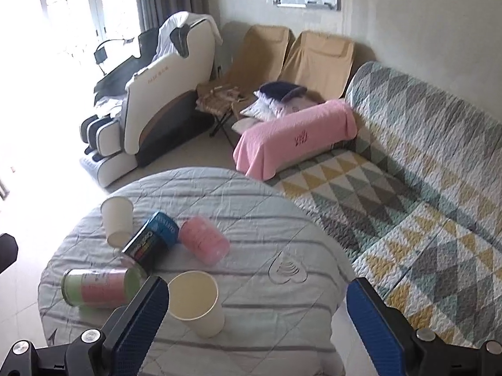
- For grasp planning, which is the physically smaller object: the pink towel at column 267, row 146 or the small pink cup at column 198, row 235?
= small pink cup
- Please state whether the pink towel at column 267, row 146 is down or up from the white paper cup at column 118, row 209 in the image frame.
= up
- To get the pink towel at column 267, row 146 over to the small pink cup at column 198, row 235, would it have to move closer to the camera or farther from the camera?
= closer
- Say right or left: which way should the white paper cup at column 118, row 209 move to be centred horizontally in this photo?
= right
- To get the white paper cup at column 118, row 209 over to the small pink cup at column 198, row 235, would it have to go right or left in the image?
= right
